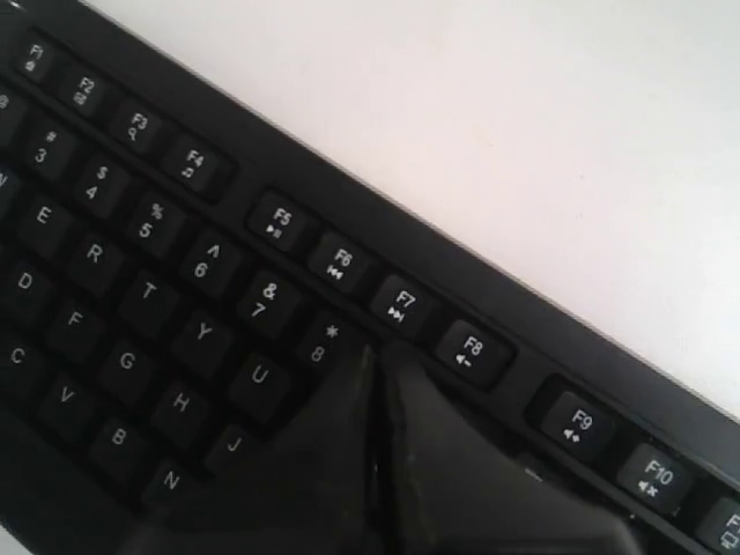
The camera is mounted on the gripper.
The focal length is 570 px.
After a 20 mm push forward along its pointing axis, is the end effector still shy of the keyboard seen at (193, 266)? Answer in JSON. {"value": true}
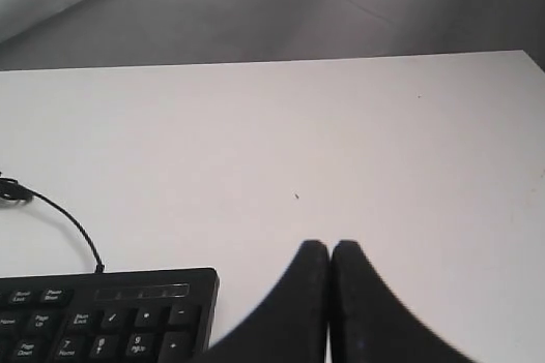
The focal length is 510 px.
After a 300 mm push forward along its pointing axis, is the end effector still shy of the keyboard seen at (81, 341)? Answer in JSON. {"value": false}
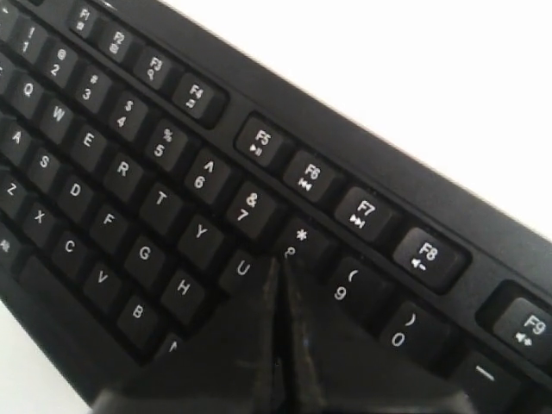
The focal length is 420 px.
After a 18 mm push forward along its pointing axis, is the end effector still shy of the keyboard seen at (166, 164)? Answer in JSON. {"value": true}
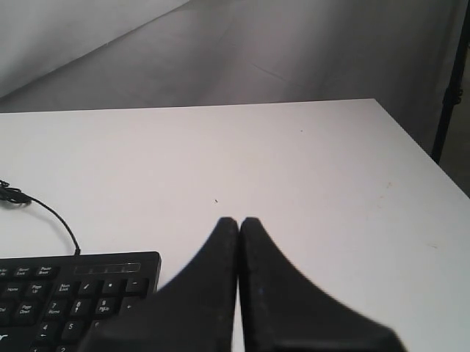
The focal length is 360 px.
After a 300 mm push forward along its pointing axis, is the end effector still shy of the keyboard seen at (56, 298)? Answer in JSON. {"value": false}
